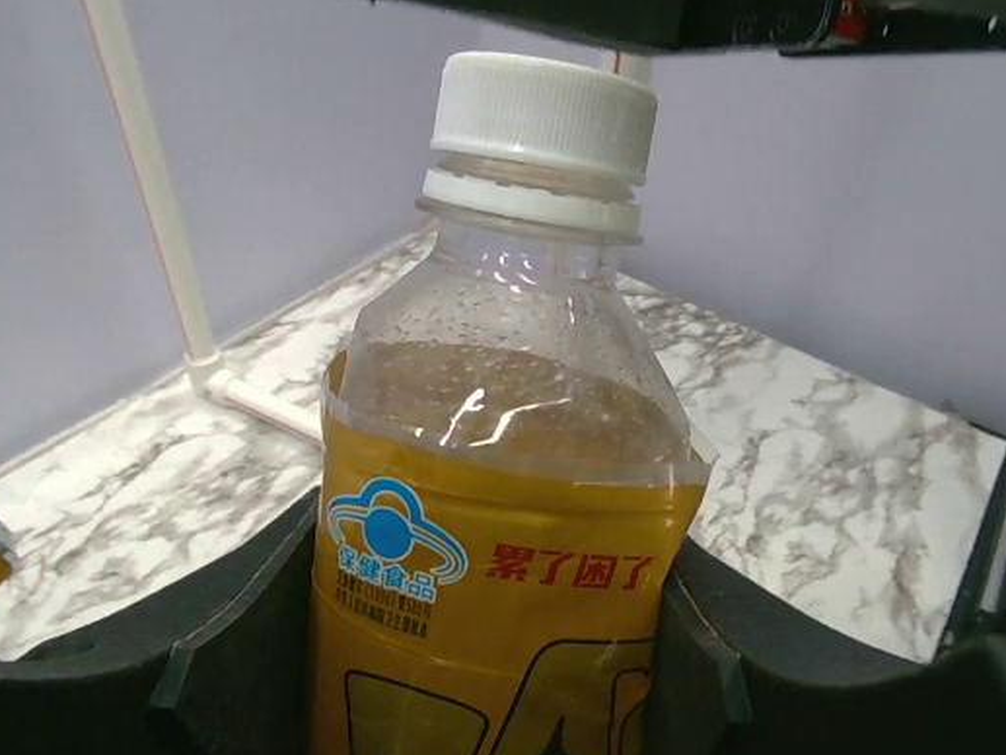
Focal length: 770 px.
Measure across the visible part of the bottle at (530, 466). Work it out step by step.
True size ≈ 5.1 cm
Edge pixels: (326, 455), (705, 476)
Apparent size = sqrt((705 - 326)^2 + (476 - 455)^2) = 380 px
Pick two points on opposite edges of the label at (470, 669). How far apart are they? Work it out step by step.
True size ≈ 4.7 cm
Edge pixels: (312, 639), (643, 702)
Apparent size = sqrt((643 - 312)^2 + (702 - 639)^2) = 337 px
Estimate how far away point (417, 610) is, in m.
0.095
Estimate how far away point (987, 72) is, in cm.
67.6
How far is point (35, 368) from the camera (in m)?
0.659
